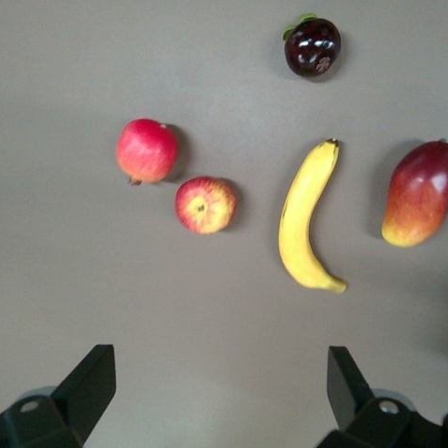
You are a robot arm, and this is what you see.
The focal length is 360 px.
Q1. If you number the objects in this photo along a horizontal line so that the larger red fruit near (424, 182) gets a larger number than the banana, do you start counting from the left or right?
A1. left

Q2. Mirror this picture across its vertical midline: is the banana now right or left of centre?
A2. left

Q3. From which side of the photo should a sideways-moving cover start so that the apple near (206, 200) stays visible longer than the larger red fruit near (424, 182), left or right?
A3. right

